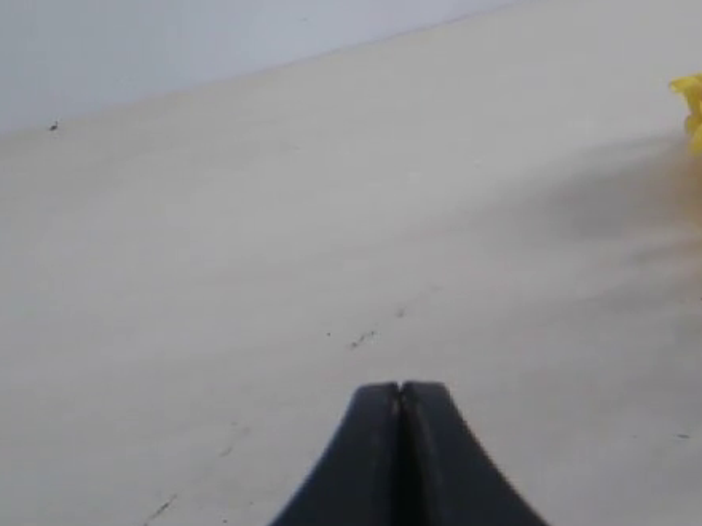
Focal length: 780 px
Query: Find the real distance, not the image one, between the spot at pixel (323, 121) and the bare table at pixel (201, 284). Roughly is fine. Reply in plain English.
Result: That's roughly 18 centimetres.
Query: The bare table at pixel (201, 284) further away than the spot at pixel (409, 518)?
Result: yes
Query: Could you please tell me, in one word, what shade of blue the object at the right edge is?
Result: Yellow
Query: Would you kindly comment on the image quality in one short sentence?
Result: The image is rather soft and blurry.
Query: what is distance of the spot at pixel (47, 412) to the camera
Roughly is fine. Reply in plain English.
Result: I'd say 39 centimetres.
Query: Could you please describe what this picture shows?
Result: A pale, scuffed flat surface stretches across the view, with dark gripper fingers at the bottom and part of a yellow object at the right edge.
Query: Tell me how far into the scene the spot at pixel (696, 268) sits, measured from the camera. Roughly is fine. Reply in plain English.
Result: 35 centimetres, roughly.
